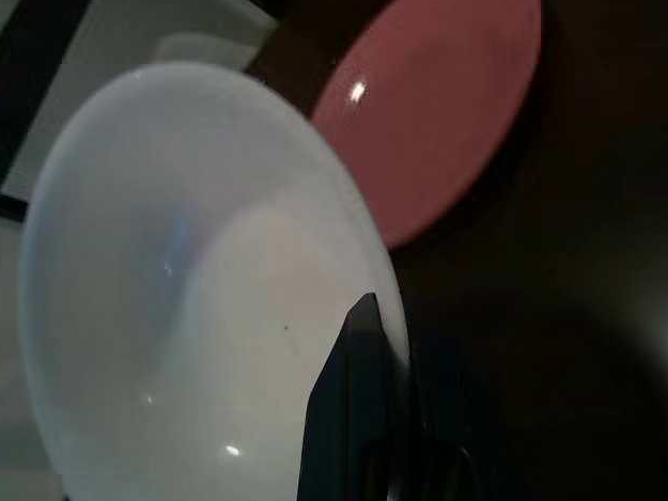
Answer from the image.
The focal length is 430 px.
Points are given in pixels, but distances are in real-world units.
The distance of the spot at column 511, row 185 from the spot at column 563, row 294 is about 6 cm.
The estimated depth of the spot at column 57, row 386 from the camera is 15 cm.
The spot at column 213, row 423 sits 15 cm from the camera.
The distance between the camera and the spot at column 511, row 185 comes out to 21 cm.
